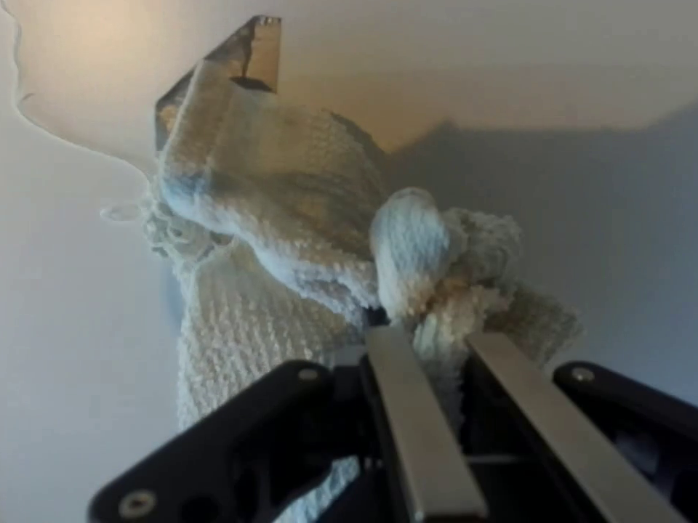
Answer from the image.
Which one is less deep in the scene, point 679,409 or point 414,346?
Point 679,409
how far away is point 103,59 from point 364,34
10 cm
Point 103,59 — depth?
20 cm
Of point 462,361 and point 364,34, which one is farther from the camera?
Point 364,34
Report the depth value at point 611,65.
21 cm
Find out if point 398,66 is farther than 10 cm from the camera
Return a boolean.
True
Please determine how far apart point 462,361 and point 398,66 are.
13 cm
